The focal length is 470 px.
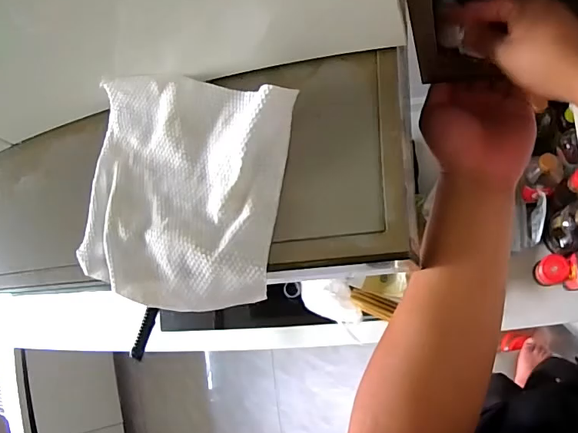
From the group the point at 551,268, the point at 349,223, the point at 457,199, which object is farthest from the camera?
the point at 551,268

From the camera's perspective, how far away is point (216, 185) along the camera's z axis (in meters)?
0.358

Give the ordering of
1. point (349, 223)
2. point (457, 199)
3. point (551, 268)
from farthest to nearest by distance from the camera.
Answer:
point (551, 268) > point (457, 199) > point (349, 223)

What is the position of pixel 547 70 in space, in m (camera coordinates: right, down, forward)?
(0.179, -0.111, 0.294)

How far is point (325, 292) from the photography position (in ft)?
3.362

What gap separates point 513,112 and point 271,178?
0.749 feet

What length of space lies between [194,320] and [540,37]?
1189 millimetres

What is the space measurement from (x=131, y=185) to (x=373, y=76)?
0.711ft

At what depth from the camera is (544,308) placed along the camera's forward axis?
910 millimetres

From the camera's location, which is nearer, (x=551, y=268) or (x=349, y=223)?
(x=349, y=223)

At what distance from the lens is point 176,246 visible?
0.356 metres

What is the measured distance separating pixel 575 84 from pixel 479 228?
0.448ft

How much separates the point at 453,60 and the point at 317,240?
210 millimetres

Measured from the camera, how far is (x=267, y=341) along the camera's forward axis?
1.254m

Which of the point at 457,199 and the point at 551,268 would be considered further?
the point at 551,268

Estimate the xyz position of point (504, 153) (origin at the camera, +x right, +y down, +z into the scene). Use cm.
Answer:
(17.8, -5.5, 36.4)

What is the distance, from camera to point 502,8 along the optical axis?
313 millimetres

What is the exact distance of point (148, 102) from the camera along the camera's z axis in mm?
383

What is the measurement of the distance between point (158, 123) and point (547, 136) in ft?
2.470

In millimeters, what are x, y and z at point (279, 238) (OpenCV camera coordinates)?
(-7, 15, 337)

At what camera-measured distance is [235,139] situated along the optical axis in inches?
13.81

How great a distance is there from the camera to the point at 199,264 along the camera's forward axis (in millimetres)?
348
